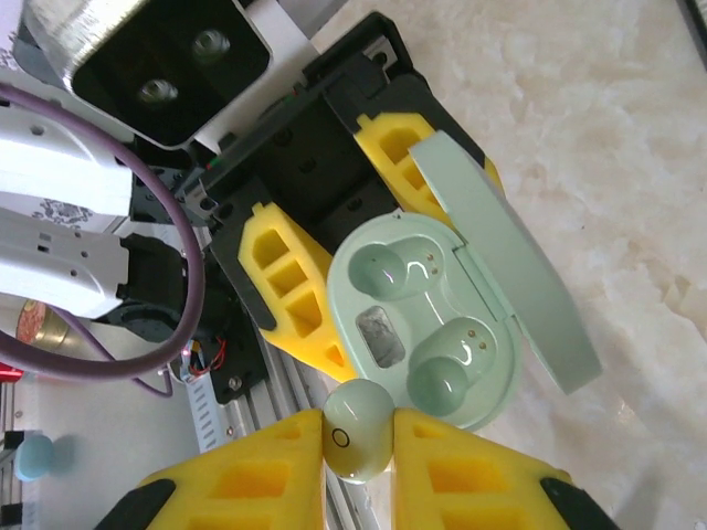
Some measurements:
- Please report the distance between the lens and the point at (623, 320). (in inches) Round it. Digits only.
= 11
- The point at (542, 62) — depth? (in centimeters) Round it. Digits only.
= 38
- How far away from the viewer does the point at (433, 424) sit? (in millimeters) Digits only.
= 82
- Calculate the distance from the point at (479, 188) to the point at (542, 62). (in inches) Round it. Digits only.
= 14
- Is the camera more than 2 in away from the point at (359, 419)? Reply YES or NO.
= YES
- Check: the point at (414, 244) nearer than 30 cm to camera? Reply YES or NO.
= YES
